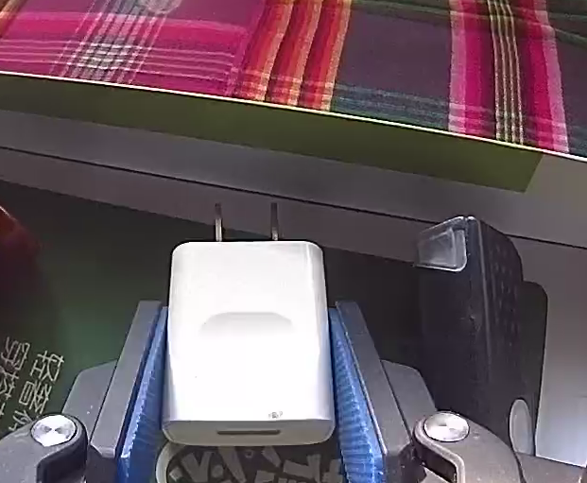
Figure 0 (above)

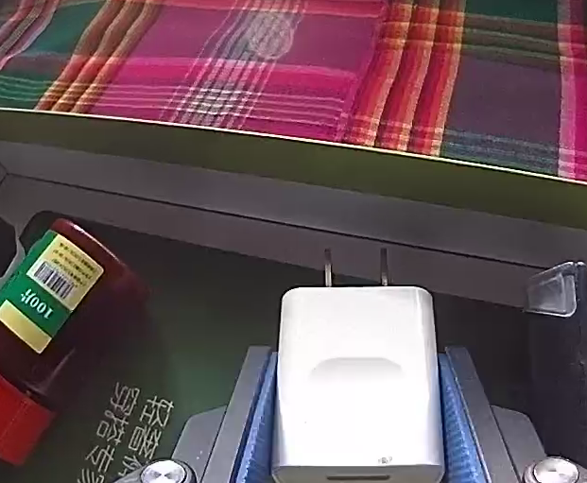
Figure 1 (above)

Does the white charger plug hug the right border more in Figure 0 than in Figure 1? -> no
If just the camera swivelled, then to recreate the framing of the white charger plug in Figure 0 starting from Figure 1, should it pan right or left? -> right
